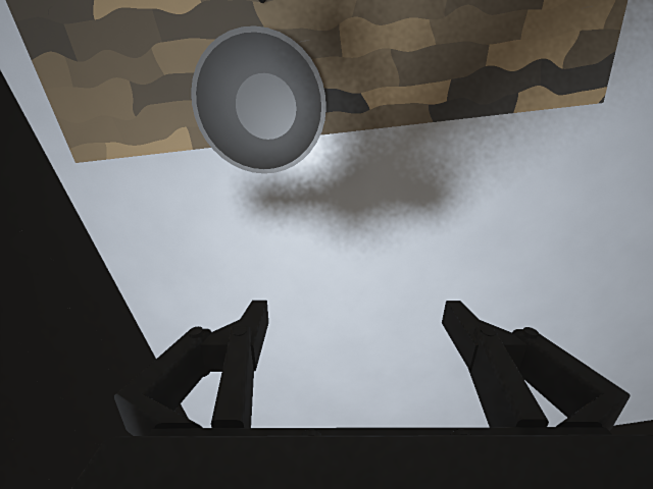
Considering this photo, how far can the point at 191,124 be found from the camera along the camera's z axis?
22.3 centimetres

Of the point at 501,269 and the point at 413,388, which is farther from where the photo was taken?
the point at 413,388

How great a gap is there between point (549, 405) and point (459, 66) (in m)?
0.40

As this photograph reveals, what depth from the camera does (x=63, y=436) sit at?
1501 millimetres

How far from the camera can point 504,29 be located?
205mm

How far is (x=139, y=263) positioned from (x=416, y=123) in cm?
26.7

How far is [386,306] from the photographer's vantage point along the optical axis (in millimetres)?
296

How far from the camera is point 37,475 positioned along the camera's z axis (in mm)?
1616

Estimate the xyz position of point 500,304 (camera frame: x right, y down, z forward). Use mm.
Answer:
(175, 60, 299)

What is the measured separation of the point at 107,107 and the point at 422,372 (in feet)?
1.25

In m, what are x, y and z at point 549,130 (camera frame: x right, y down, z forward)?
(0.176, -0.090, 0.235)

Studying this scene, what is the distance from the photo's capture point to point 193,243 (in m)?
0.26

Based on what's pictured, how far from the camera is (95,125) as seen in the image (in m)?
0.22

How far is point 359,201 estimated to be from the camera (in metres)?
0.25

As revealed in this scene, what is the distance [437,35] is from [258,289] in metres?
0.25

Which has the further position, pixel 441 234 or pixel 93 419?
pixel 93 419
